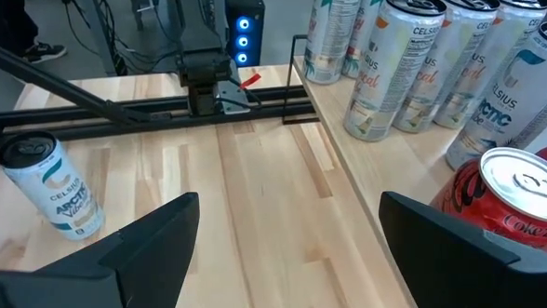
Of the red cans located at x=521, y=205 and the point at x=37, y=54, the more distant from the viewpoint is the point at x=37, y=54.
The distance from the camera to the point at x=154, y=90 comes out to 64.0 cm.
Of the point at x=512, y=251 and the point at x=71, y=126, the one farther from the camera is the point at x=71, y=126.
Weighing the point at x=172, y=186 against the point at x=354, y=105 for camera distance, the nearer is the point at x=354, y=105.
